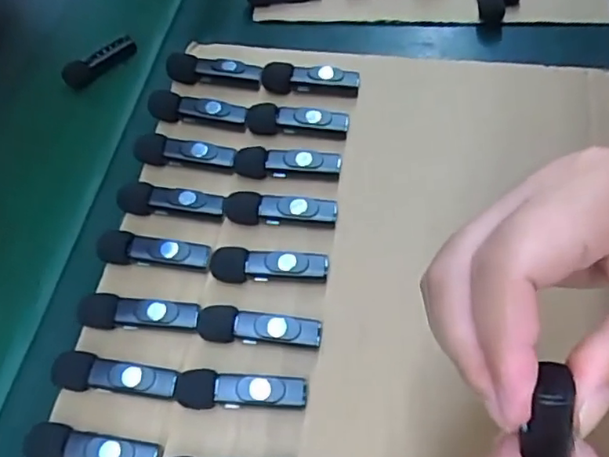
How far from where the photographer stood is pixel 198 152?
364mm

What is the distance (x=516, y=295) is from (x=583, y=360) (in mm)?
28

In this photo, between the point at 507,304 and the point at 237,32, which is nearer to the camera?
the point at 507,304

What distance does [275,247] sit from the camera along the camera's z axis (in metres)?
0.348

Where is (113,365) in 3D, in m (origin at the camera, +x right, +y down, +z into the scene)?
(-0.098, 0.070, 0.300)

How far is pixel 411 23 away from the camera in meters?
0.484

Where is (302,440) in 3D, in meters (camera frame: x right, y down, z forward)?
(-0.001, 0.104, 0.288)

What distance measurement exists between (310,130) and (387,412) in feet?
0.579

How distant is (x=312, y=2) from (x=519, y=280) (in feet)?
1.305

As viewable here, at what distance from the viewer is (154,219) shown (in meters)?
0.355

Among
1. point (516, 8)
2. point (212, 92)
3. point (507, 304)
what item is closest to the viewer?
point (507, 304)

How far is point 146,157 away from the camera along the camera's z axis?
0.370 m

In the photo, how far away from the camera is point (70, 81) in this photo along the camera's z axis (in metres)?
0.497

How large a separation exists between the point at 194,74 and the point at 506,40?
10.01 inches

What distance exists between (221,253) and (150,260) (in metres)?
0.040

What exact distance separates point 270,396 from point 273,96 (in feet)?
0.666

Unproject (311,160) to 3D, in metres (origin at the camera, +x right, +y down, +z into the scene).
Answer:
(0.004, -0.041, 0.354)

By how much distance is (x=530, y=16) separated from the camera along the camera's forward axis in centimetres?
46.9

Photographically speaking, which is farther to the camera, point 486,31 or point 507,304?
point 486,31

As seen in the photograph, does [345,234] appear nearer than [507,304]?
No

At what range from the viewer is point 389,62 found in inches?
16.04

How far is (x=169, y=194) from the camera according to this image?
0.349 m

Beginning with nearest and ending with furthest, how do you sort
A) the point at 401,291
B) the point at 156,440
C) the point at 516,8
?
the point at 156,440
the point at 401,291
the point at 516,8
